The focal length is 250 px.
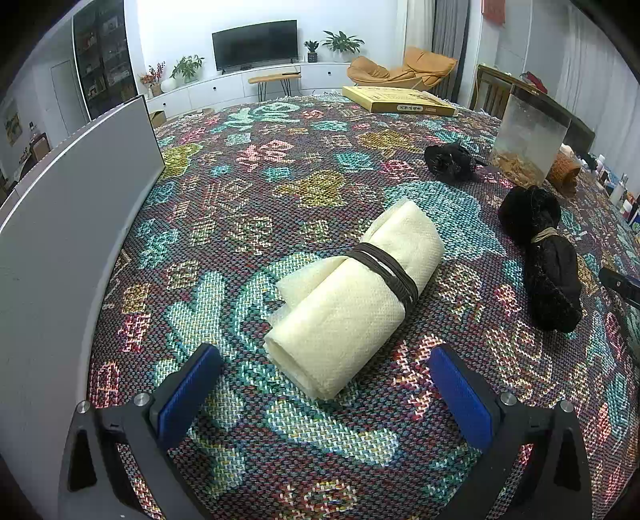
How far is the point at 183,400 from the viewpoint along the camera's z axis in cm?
6.8

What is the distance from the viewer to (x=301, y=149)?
226 millimetres

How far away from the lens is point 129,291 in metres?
0.127

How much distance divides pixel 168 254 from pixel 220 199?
0.062 meters

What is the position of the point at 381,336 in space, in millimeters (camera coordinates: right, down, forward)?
(23, 24, 93)

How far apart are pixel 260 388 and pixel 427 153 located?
0.749ft

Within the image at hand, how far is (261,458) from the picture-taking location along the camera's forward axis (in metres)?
0.080

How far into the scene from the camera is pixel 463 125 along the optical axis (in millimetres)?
317

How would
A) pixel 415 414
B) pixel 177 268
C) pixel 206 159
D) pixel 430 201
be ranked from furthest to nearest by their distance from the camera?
pixel 206 159
pixel 430 201
pixel 177 268
pixel 415 414

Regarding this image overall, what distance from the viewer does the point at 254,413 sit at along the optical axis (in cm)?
9.2

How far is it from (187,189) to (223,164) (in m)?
0.047

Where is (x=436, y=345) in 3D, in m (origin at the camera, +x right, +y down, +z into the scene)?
(0.056, 0.035, 0.109)

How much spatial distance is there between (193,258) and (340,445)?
0.444 ft

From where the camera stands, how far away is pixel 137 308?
120 millimetres

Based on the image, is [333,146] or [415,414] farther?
[333,146]

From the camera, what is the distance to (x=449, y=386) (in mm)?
83

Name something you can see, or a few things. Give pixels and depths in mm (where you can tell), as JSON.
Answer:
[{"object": "cream rolled cloth", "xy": [352, 296], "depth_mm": 92}, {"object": "grey panel", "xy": [72, 224]}, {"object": "black rolled cloth", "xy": [544, 264]}, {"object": "flat yellow box", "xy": [400, 102], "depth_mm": 308}, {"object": "clear plastic jar", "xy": [532, 136]}]

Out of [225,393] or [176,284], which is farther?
[176,284]
